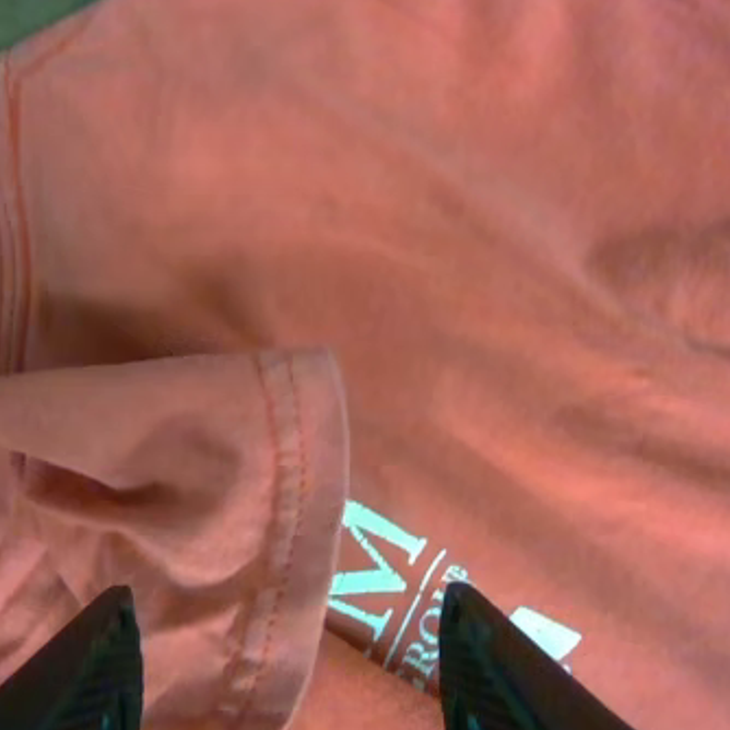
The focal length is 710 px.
What is the depth gap between the gripper fingertips and the T-shirt seen at column 602, row 195, along the approach direction only? I need it in cm. Number only.
Answer:
10.1
Estimate how far the T-shirt seen at column 602, row 195 sits to the left or right of the gripper tips. I need it in cm. Number only. Positive means left.
Answer:
-7.5
by how far is the T-shirt seen at column 602, row 195 above or below the gripper axis in the wrist cam image
I need it in cm. Number only. Positive means up.
Answer:
3.5
